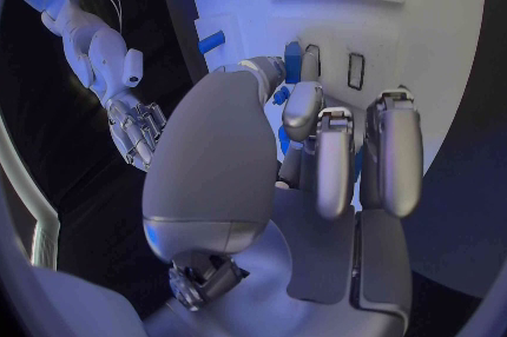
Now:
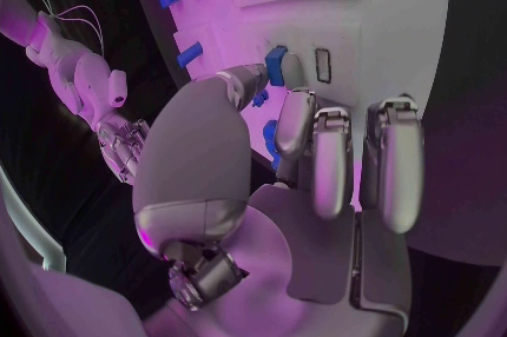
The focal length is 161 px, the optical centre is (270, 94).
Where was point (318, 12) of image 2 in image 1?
[357, 16]
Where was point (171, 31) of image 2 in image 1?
[192, 17]
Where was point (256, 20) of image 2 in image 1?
[288, 16]
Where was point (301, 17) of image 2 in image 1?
[338, 18]
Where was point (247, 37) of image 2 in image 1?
[276, 31]
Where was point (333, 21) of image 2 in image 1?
[371, 28]
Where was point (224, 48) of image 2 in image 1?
[248, 41]
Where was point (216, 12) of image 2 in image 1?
[244, 2]
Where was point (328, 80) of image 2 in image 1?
[359, 87]
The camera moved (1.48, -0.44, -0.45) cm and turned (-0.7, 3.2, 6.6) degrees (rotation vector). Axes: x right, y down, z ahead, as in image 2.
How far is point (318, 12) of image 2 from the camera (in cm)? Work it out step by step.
In image 1: (357, 16)
Lens distortion: too large to triangulate
Depth: about 10.2 cm
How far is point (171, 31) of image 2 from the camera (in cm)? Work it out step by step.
In image 1: (192, 17)
Lens distortion: too large to triangulate
Depth: about 31.3 cm
